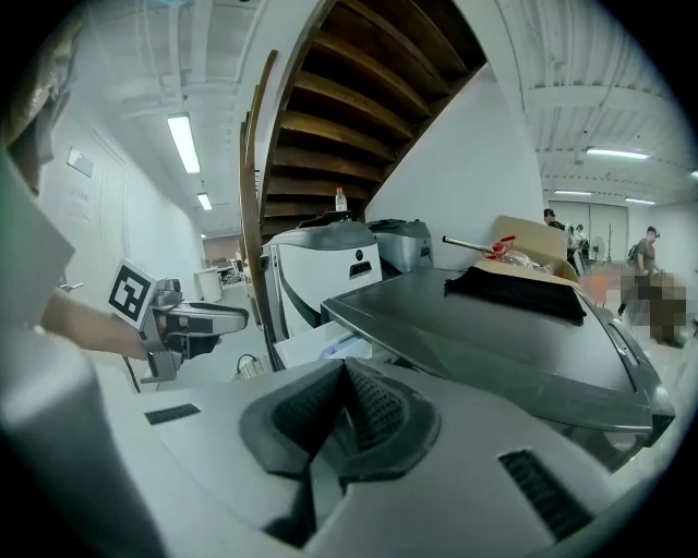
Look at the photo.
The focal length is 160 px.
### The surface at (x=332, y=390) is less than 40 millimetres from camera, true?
Nope

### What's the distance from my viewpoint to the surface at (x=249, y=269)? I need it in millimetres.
1445 millimetres

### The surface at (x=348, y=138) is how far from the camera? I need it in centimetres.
106.2 centimetres

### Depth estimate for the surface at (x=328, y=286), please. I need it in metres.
0.686 metres

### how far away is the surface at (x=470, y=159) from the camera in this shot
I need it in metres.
0.981 metres

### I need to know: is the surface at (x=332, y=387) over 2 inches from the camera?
Yep

